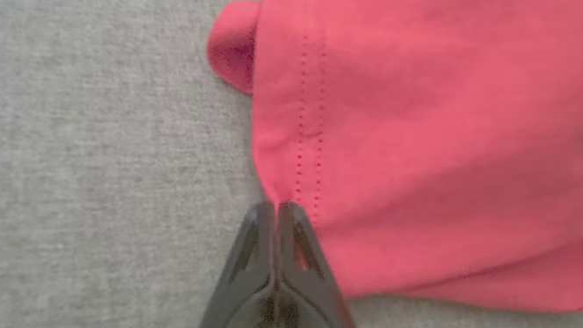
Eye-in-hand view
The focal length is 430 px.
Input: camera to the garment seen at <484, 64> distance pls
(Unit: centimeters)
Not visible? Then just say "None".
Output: 11.4
